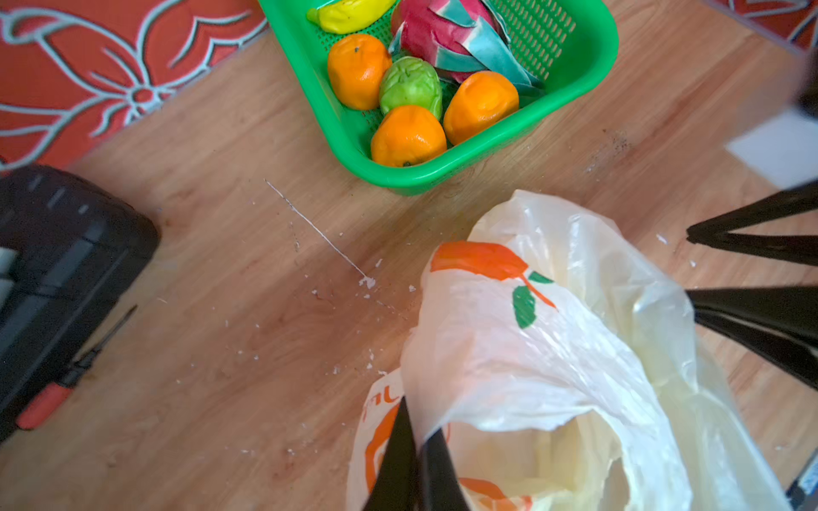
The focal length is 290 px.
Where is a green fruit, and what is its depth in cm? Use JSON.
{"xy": [410, 86], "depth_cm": 27.8}
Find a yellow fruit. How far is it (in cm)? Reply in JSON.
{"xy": [410, 137], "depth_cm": 25.8}
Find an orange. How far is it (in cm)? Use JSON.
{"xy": [359, 62], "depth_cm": 30.9}
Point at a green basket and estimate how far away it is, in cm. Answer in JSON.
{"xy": [563, 34], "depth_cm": 28.2}
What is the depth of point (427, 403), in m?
0.08
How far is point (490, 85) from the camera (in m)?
0.27
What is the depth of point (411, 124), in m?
0.26
